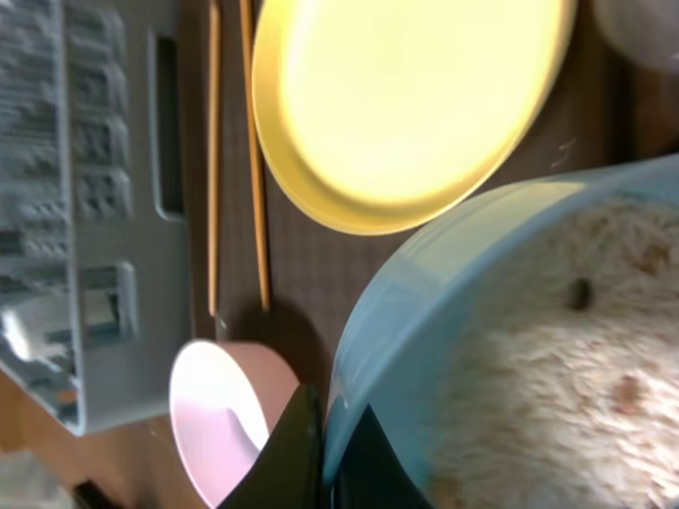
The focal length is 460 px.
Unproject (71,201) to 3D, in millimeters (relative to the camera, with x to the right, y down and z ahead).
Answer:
(-191, -38, 318)

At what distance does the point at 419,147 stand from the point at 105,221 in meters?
0.241

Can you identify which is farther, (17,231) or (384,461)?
(17,231)

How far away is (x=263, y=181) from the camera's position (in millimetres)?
319

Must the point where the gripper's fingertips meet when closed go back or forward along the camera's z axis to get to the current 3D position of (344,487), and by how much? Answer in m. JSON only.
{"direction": "back", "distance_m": 0.035}

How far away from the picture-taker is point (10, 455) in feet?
2.856

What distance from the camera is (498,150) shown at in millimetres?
200

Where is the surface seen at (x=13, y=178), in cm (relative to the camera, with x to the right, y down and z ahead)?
(-49.9, -11.6, 67.8)

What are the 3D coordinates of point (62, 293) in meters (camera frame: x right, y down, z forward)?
(-0.278, 0.039, 0.449)

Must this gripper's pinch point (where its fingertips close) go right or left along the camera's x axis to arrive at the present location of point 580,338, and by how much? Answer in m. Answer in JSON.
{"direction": "right", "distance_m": 0.063}

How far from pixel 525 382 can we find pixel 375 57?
19.2 cm

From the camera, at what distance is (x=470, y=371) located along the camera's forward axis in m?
0.114

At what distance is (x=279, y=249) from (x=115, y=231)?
0.434 ft

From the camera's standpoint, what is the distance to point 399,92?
23.9 cm

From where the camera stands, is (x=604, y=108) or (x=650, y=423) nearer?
(x=650, y=423)

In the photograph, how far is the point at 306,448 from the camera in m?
0.069

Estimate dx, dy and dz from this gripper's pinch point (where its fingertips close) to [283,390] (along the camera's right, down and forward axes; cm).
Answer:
(-3.2, 5.2, 19.4)

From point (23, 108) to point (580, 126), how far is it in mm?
705

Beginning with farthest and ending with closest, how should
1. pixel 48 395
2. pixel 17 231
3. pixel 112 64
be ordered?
pixel 17 231 → pixel 48 395 → pixel 112 64

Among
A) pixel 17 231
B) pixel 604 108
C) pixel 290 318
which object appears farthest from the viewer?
pixel 17 231

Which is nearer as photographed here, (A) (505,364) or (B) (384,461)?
(B) (384,461)

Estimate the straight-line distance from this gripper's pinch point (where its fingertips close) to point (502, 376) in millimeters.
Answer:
49

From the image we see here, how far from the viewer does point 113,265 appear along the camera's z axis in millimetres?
343

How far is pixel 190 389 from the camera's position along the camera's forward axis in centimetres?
34.0

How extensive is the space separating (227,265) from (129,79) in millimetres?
160

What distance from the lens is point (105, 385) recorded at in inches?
13.35

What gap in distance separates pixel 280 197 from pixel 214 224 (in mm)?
80
